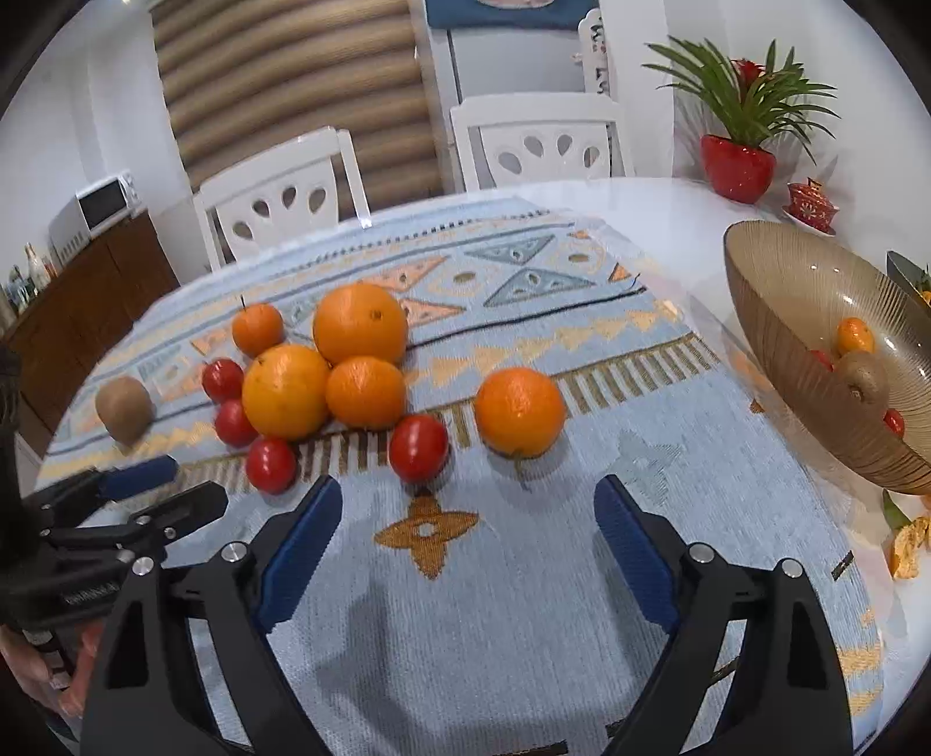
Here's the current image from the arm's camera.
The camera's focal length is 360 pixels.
Do you know how wide the tomato at (x=418, y=447) is? Tell me briefly.
Something like 2.6 cm.

Which of the red plant pot at (x=738, y=171) and the mandarin at (x=356, y=321) is the camera farther from? Tell me briefly.
Looks like the red plant pot.

Distance between the red plant pot at (x=738, y=171) and the mandarin at (x=356, y=321) please
Tell me briefly.
Close to 66.4 cm.

